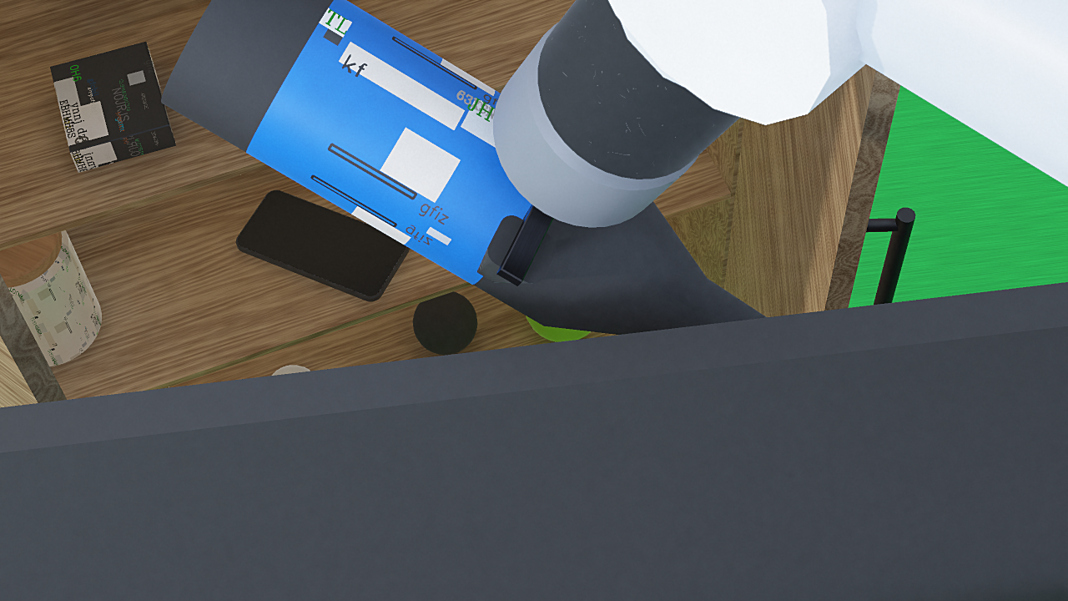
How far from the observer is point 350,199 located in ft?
2.28

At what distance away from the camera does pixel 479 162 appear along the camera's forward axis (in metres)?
0.68

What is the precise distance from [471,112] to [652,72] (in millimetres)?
160

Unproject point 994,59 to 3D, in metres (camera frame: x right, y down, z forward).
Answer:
(0.113, -0.059, 0.416)

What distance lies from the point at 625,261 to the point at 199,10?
0.76 meters

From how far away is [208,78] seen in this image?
26.45 inches

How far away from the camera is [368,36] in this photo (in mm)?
685

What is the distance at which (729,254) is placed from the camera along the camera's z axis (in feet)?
5.33

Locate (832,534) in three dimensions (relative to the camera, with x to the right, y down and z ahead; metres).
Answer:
(0.141, 0.111, 0.802)

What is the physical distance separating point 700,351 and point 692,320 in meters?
0.06

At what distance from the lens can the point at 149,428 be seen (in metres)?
0.65

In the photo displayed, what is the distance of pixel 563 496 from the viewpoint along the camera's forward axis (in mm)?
733

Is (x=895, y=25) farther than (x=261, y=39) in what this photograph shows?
No

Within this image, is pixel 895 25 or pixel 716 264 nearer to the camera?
pixel 895 25

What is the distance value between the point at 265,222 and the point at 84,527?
2.813 feet

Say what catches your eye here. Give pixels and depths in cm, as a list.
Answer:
- bottle [420,160]: 68.0 cm

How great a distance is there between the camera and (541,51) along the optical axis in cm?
61.6

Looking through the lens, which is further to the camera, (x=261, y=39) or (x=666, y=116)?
(x=261, y=39)
